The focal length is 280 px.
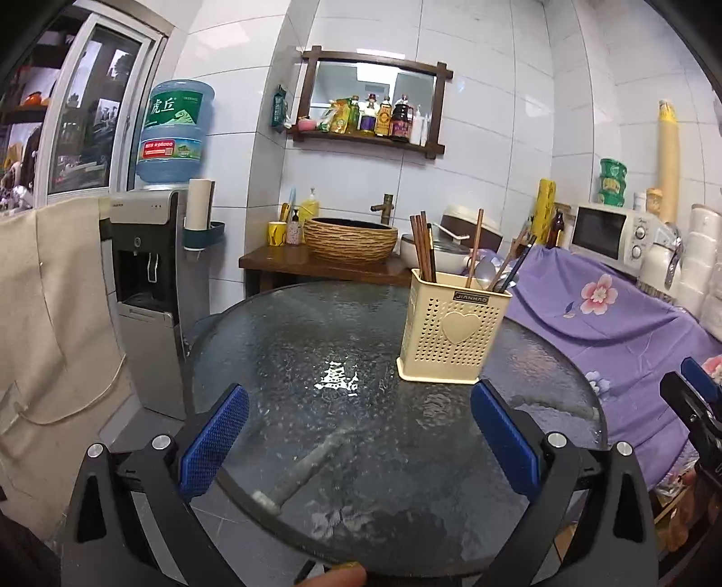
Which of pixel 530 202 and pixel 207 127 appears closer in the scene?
pixel 207 127

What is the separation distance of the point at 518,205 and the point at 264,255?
1.327 metres

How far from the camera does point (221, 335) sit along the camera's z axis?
1.448ft

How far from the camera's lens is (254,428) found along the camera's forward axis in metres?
0.272

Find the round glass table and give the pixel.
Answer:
(361, 429)

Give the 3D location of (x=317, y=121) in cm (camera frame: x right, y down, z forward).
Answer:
(-20.6, -87.4, 110.9)

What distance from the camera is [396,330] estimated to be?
1.856 feet

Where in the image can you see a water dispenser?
(149,280)

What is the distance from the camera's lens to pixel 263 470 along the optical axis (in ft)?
0.733

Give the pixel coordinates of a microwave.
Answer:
(607, 235)

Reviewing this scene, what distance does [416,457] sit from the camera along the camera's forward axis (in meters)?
0.265

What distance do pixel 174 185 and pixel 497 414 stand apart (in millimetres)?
1022

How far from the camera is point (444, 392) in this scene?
38.1 cm

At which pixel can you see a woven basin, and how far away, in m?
(350, 239), 0.951 m

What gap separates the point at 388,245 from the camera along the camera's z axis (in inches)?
40.39

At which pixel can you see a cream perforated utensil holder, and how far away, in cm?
(452, 334), 36.9 cm

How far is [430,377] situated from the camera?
1.318ft

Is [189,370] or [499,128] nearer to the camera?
[189,370]

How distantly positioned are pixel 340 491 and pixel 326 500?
0.058ft

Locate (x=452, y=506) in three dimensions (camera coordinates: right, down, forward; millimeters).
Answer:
(88, 195, 203)

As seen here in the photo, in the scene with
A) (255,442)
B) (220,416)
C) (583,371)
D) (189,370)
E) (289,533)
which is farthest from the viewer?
(583,371)

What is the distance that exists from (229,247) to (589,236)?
1.492m
